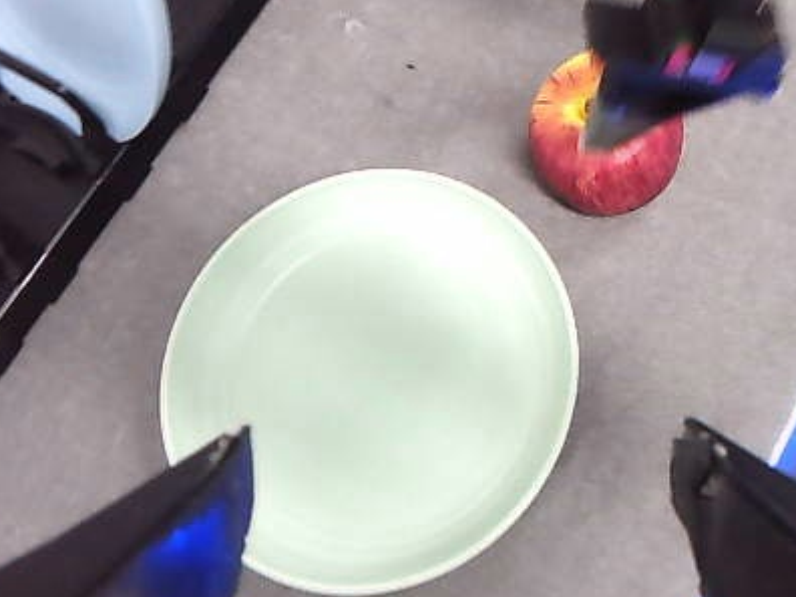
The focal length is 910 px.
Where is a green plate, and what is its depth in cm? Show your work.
Location: (380, 322)
Opposite edges: (255, 216), (491, 539)
Apparent size = √((491 - 255)² + (539 - 216)²) = 400 px
Real size ≈ 19.5 cm
Distance = focal length · real size / apparent size = 910 · 19.5 / 400 = 44.4 cm
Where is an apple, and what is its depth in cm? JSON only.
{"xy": [600, 181], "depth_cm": 39.8}
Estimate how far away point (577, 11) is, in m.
0.486
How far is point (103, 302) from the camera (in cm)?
48.9
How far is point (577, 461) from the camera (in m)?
0.409
